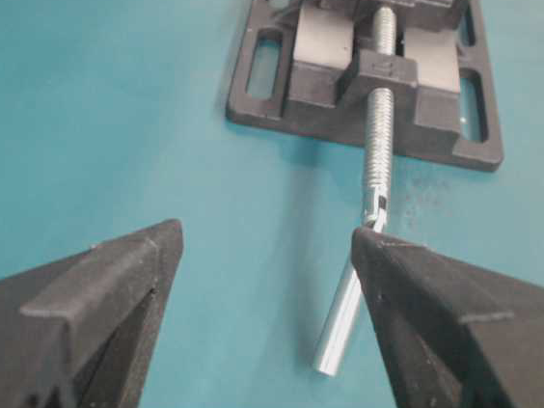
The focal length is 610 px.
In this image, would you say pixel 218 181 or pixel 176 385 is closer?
pixel 176 385

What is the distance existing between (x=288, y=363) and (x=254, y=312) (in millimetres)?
29

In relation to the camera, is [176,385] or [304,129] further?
[304,129]

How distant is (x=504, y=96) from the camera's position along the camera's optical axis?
0.41 meters

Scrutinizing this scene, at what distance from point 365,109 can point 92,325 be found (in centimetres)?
26.3

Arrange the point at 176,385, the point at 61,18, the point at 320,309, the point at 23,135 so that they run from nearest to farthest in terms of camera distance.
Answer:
1. the point at 176,385
2. the point at 320,309
3. the point at 23,135
4. the point at 61,18

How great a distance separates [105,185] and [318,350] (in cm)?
14.0

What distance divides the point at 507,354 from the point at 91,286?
67 mm

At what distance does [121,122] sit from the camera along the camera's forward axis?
1.139ft

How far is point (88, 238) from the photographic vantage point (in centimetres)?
30.2

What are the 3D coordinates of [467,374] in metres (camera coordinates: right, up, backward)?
(0.031, -0.027, -0.097)

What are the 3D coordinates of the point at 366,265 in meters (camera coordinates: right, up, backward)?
(0.023, -0.015, -0.153)

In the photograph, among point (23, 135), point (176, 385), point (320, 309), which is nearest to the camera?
point (176, 385)

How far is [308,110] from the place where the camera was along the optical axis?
0.34 m

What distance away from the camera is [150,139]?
1.128ft

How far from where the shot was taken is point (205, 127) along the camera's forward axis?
355 mm

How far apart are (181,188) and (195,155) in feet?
0.08

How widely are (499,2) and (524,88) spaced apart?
0.305ft

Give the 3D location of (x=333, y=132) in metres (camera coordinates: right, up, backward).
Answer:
(0.035, 0.041, -0.356)

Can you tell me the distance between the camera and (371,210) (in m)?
0.28

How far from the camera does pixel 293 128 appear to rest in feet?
1.17

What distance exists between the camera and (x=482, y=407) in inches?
3.61
